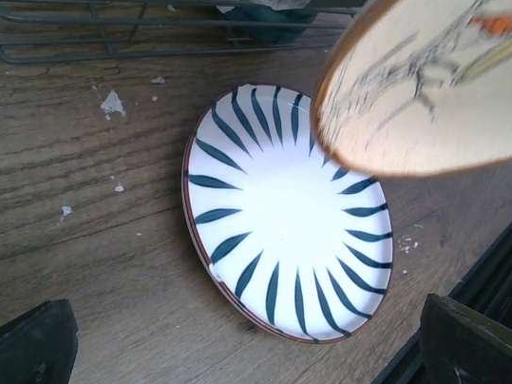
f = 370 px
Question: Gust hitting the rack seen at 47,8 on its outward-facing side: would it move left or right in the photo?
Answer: right

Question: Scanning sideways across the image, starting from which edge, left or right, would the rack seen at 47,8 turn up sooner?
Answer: left

